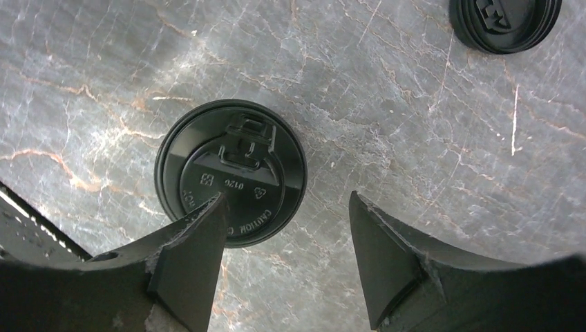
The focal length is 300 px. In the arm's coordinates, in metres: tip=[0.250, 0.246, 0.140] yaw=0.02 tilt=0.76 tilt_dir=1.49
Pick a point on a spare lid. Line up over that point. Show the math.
Spare lid: at (504, 21)
Where the gripper would land: (284, 190)
Offset right in the picture ≈ 0.198 m
Offset up in the picture ≈ 0.127 m
Picture right, in the arm's axes = (cos(yaw), sin(yaw)) = (cos(0.02), sin(0.02)) = (1.000, 0.020)
Picture up, in the arm's axes = (-sin(yaw), cos(yaw)) = (-0.020, 1.000)
Move = offset right * picture right + offset up * picture up = 0.198 * (1.000, 0.020) + 0.127 * (-0.020, 1.000) = (0.195, 0.131) m
New position = tip + move = (0.250, 0.246) + (0.195, 0.131) = (0.445, 0.377) m
Length of the move = sqrt(0.195^2 + 0.131^2) = 0.235 m
Already lined up (within 0.02 m)? 0.235 >= 0.02, so no
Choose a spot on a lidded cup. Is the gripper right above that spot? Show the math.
Lidded cup: at (230, 173)
Where the gripper would land: (284, 190)
Offset right in the picture ≈ -0.031 m
Offset up in the picture ≈ 0.011 m
Picture right, in the arm's axes = (cos(yaw), sin(yaw)) = (cos(0.02), sin(0.02)) = (1.000, 0.020)
Picture up, in the arm's axes = (-sin(yaw), cos(yaw)) = (-0.020, 1.000)
Move = offset right * picture right + offset up * picture up = -0.031 * (1.000, 0.020) + 0.011 * (-0.020, 1.000) = (-0.031, 0.010) m
New position = tip + move = (0.250, 0.246) + (-0.031, 0.010) = (0.219, 0.256) m
Length of the move = sqrt((-0.031)^2 + 0.010^2) = 0.033 m
Lined up (within 0.02 m)? 0.033 >= 0.02, so no
